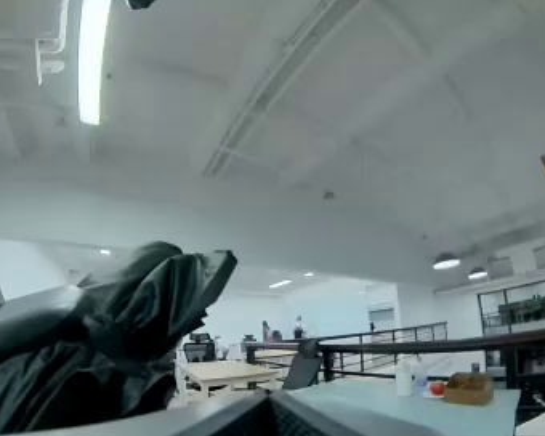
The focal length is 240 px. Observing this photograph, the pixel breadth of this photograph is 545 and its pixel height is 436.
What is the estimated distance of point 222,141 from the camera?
118.42 inches

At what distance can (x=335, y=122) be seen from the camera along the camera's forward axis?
309.1 cm

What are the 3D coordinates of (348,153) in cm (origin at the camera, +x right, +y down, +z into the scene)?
(115.8, -102.3, 368.4)

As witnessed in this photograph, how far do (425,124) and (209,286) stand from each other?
3.929 m

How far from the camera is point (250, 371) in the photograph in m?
2.208

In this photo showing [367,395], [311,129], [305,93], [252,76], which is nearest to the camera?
[367,395]

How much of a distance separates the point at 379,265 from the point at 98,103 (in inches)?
213.53

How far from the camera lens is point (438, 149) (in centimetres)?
350.4

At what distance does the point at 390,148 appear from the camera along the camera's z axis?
3560 millimetres

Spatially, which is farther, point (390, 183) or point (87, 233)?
point (390, 183)

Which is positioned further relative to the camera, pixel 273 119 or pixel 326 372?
pixel 273 119

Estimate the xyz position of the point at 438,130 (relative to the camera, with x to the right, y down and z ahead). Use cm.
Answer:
(238.8, -137.3, 316.7)

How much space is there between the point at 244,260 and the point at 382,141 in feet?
8.909

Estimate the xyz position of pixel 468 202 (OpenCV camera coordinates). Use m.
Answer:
(4.364, -0.533, 4.633)

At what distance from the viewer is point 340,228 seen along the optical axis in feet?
15.338

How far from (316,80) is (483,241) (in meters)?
6.883

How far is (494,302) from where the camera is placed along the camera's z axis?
5483mm

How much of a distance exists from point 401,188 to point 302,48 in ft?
11.114

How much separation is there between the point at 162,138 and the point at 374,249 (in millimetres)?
4502

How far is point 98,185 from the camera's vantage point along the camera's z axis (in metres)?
2.764

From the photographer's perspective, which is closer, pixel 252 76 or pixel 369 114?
pixel 252 76

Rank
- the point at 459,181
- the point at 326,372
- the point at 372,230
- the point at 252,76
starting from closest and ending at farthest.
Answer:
the point at 326,372
the point at 252,76
the point at 459,181
the point at 372,230

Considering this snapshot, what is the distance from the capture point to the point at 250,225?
3.740 meters
